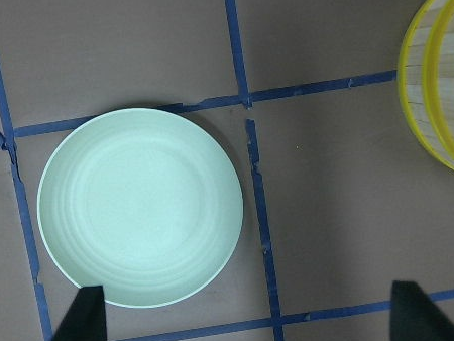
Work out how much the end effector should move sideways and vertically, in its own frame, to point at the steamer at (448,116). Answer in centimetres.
18.6 centimetres to the right, 4.2 centimetres up
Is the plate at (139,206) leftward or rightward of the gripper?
left
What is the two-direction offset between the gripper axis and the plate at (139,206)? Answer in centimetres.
8.7 centimetres to the left, 6.0 centimetres down
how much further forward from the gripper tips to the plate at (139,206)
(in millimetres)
~321 millimetres
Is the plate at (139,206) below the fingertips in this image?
no
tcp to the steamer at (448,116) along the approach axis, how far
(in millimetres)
~237 millimetres
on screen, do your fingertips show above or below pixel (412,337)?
above
